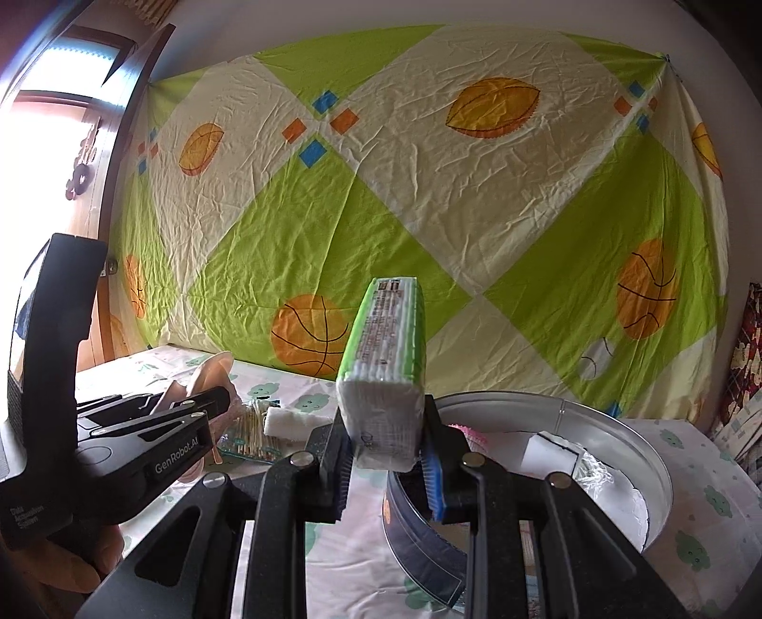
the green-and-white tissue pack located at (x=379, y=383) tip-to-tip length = 3.0 inches
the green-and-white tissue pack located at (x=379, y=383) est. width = 1.0 inches
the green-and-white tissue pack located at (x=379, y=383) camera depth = 3.1 inches
